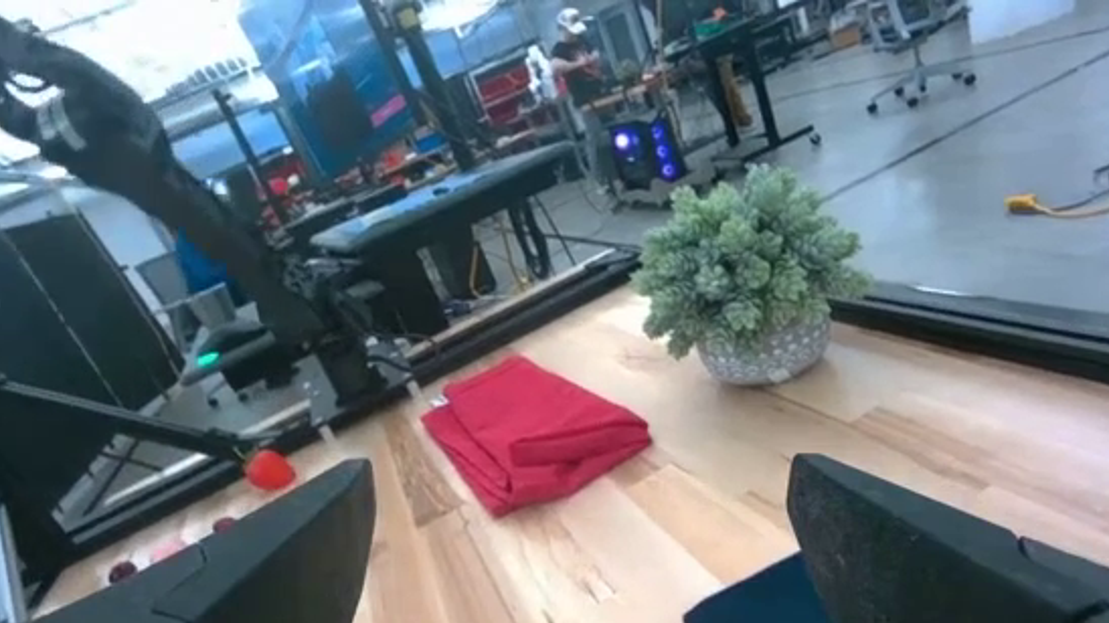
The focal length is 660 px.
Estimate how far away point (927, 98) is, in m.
4.352
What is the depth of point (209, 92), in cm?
402.6
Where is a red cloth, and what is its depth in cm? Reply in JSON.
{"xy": [551, 454], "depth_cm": 46.1}
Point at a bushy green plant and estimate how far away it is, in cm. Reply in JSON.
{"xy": [745, 270], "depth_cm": 40.1}
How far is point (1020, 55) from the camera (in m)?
4.398
